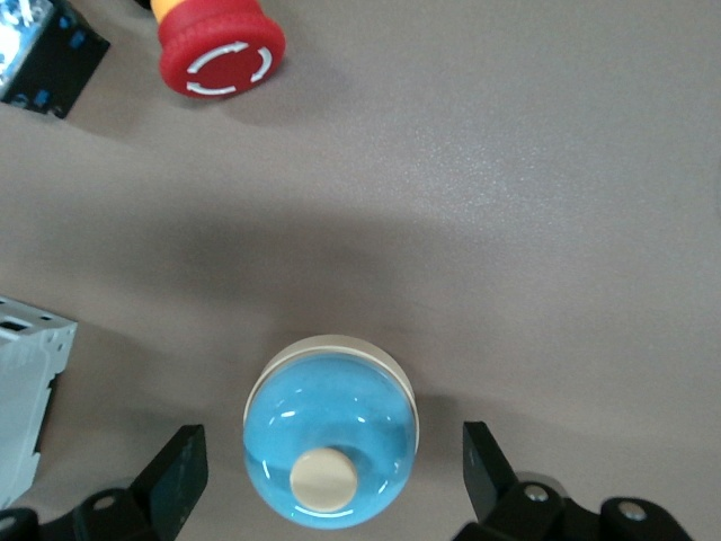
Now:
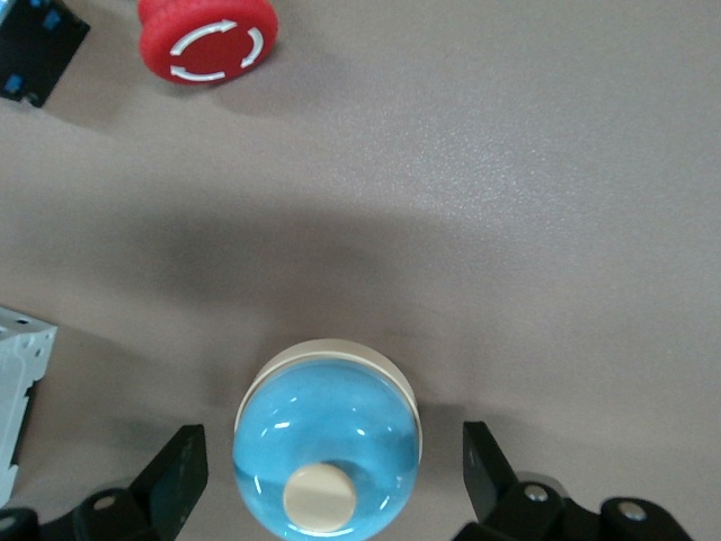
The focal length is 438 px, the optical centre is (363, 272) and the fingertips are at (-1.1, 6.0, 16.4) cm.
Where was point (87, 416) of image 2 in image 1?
[105, 407]
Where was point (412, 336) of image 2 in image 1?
[410, 332]
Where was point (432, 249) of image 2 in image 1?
[428, 251]
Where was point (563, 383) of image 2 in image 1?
[552, 376]
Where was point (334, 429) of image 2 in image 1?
[336, 417]
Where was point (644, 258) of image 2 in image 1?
[627, 259]
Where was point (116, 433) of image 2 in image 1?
[132, 423]
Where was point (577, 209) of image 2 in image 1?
[563, 213]
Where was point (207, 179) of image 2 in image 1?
[218, 185]
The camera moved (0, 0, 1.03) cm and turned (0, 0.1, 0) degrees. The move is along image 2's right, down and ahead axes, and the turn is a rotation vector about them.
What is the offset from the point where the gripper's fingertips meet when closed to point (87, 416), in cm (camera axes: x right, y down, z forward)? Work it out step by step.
In image 1: (105, 407)
Lens distortion: small
Corrected for the turn = (105, 407) rotated by (0, -0.1, 0) degrees = (104, 407)
Disparity in x = 104 - 87 = 17 px
Pixels from centre = 104 - 363 = -259 px
Depth = (focal length * move right - pixels from centre * move ahead) / disparity = (438 * 0 - (-259) * 1.03) / 17 = (0 - (-266.77)) / 17 = 266.77 / 17 = 15.7 cm
Right of the camera = (x - centre x) * depth / focal length = (87 - 363) * 15.7 / 438 = -9.9 cm
Down from the camera = (y - centre y) * depth / focal length = (416 - 272) * 15.7 / 438 = 5.2 cm
From the fingertips = (right, down, depth) - fingertips = (-9.9, 5.2, 15.7) - (-1.1, 6.0, 16.4) = (-8.8, -0.8, -0.7) cm
Between the fingers? no
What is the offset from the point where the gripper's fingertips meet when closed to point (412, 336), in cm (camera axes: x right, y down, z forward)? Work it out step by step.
In image 1: (410, 332)
Lens distortion: small
Corrected for the turn = (410, 332) rotated by (0, -0.1, 0) degrees = (409, 332)
Disparity in y = 332 - 336 = -4 px, too small to triangulate
Depth by eye ≈ 15.2 cm
Right of the camera = (x - centre x) * depth / focal length = (412 - 363) * 15.2 / 438 = 1.7 cm
Down from the camera = (y - centre y) * depth / focal length = (336 - 272) * 15.2 / 438 = 2.2 cm
From the fingertips = (right, down, depth) - fingertips = (1.7, 2.2, 15.2) - (-1.1, 6.0, 16.4) = (2.8, -3.8, -1.2) cm
Between the fingers? no
